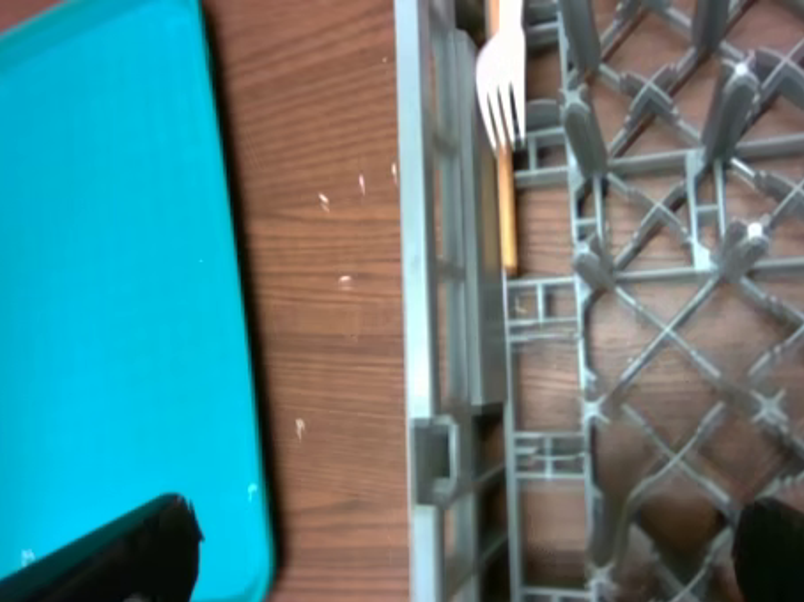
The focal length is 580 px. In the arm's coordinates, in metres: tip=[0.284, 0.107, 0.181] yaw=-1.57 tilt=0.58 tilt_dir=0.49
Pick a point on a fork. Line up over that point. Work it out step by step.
Fork: at (500, 64)
Going straight down, the gripper lands at: (581, 419)
Offset right in the image ≈ -0.028 m
Offset up in the image ≈ 0.151 m
Image right, in the arm's axes = (cos(yaw), sin(yaw)) = (cos(-1.57), sin(-1.57)) = (0.001, -1.000)
Image up, in the arm's axes = (-sin(yaw), cos(yaw)) = (1.000, 0.001)
Move = offset right × image right + offset up × image up = -0.028 × (0.001, -1.000) + 0.151 × (1.000, 0.001) = (0.151, 0.028) m
Goal = tip + move = (0.284, 0.107) + (0.151, 0.028) = (0.435, 0.135) m
Distance to move = √(0.151² + 0.028²) = 0.154 m
Lined up to begin with (within 0.02 m)? 0.154 ≥ 0.02, so no
